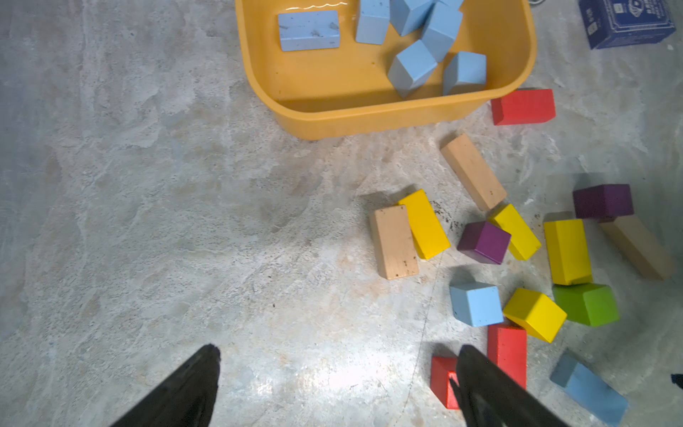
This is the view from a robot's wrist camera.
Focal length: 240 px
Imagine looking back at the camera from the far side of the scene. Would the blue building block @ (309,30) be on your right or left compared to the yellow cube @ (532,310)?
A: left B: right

B

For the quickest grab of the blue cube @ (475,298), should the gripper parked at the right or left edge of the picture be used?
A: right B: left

A

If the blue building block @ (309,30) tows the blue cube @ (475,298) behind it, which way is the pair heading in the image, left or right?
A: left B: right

A

